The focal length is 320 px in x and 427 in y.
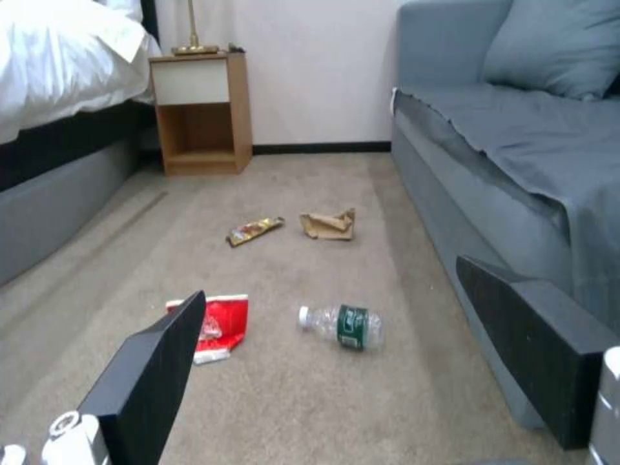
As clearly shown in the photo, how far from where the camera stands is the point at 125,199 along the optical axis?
1.370 metres

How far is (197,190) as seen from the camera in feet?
4.690

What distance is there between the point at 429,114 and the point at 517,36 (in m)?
0.613

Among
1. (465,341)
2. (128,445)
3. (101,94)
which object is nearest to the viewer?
(128,445)

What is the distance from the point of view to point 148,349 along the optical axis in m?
0.087

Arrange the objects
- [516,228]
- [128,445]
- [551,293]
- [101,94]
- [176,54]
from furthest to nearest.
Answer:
[176,54] → [101,94] → [516,228] → [551,293] → [128,445]

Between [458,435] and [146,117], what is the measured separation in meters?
1.640

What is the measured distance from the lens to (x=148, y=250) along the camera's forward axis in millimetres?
1010

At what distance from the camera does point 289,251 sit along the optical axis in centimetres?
97.0

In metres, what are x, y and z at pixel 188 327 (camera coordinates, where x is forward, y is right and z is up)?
(0.108, -0.042, -0.025)

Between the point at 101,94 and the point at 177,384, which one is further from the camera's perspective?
the point at 101,94

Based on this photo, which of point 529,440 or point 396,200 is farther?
point 396,200

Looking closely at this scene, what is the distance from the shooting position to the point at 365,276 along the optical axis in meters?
0.848

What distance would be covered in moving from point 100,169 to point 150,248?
1.617 ft

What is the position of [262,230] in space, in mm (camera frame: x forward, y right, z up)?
(1070, -161, -4)

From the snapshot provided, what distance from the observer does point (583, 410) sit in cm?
7.6

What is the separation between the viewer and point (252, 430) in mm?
514

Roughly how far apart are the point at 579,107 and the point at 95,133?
5.164 feet

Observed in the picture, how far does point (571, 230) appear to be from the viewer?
1.150 feet

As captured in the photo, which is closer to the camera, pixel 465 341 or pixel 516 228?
pixel 516 228

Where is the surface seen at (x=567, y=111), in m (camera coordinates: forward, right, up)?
(0.766, 0.626, 0.215)

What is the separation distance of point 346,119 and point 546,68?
3.148 ft
